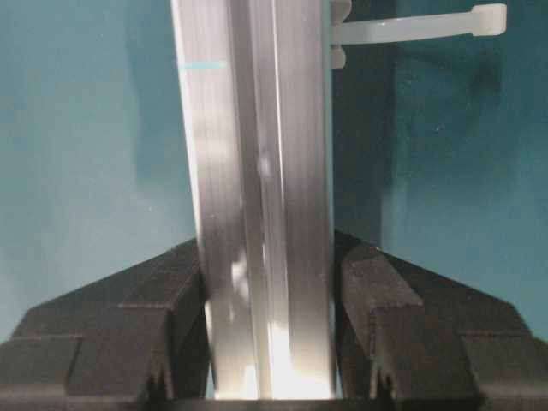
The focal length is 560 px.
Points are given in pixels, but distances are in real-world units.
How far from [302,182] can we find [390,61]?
0.072 m

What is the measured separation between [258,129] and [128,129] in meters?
0.076

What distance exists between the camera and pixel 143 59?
0.166 metres

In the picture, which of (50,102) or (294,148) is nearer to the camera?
(294,148)

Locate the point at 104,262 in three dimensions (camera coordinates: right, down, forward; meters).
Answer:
(-0.058, 0.017, 0.193)

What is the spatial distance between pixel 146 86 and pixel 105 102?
0.045ft

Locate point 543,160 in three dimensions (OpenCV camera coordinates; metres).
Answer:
(0.087, -0.017, 0.178)

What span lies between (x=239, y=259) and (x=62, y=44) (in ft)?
0.310

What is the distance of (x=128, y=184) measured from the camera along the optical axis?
0.181 metres

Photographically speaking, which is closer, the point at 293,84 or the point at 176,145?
the point at 293,84

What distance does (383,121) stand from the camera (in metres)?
0.173

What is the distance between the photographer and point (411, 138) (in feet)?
0.573

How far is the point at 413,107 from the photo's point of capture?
17.1 centimetres

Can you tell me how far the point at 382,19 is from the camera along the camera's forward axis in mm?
156

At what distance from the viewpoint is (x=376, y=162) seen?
17.8 centimetres

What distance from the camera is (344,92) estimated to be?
170mm

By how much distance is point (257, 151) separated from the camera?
113 millimetres

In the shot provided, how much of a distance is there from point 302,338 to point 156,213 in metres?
0.084

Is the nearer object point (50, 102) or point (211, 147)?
point (211, 147)

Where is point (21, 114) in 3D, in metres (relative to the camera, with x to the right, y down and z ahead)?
(-0.077, -0.031, 0.172)

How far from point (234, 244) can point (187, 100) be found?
0.030 metres
